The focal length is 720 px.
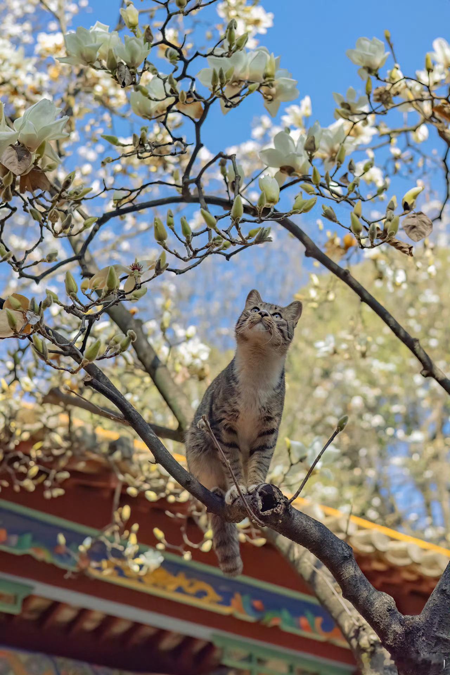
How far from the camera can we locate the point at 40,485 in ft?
14.5

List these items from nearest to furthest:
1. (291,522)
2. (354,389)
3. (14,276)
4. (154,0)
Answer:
(291,522) → (154,0) → (14,276) → (354,389)

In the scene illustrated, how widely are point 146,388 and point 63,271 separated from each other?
5.25ft

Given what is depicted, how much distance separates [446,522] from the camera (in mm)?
13406

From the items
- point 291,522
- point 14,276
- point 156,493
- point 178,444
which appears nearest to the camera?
point 291,522

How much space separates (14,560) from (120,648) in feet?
3.50

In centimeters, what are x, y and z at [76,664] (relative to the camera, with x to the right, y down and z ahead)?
(-96, 212, 466)

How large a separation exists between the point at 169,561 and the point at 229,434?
211cm

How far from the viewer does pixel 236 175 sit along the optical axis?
262cm

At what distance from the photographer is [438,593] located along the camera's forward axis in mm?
2178

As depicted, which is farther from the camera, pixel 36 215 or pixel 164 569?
pixel 164 569

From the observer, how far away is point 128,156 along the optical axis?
290cm

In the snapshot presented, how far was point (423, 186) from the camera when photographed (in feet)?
9.71

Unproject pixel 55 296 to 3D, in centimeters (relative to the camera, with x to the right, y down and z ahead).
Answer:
(-47, -11, 198)

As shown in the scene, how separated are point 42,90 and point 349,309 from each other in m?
12.1

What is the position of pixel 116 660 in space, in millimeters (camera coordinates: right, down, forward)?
(-729, 2169, 4832)

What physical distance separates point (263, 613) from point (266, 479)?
72.9 inches

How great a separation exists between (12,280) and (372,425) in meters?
8.25

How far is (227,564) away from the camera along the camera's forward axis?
10.1 feet

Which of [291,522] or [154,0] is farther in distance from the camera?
[154,0]

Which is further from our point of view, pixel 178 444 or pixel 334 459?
pixel 178 444

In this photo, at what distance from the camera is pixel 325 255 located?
10.3ft

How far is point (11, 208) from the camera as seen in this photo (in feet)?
7.95
